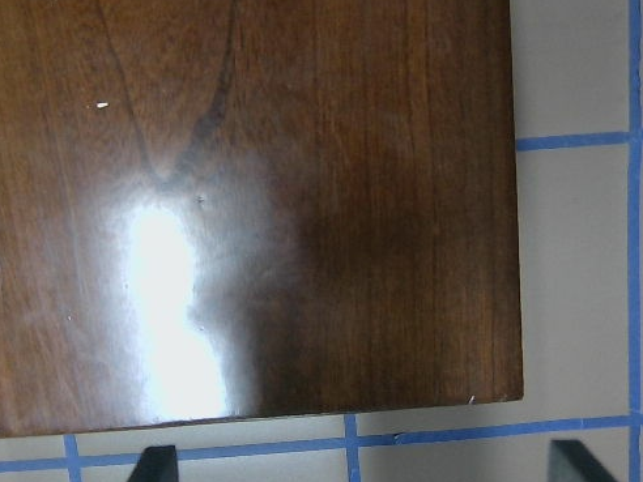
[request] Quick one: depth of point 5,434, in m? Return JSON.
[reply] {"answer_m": 0.290}
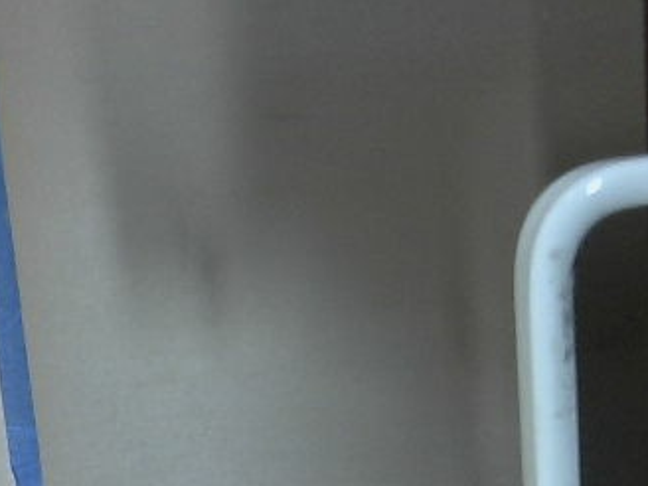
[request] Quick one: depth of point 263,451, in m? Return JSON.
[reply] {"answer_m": 0.306}
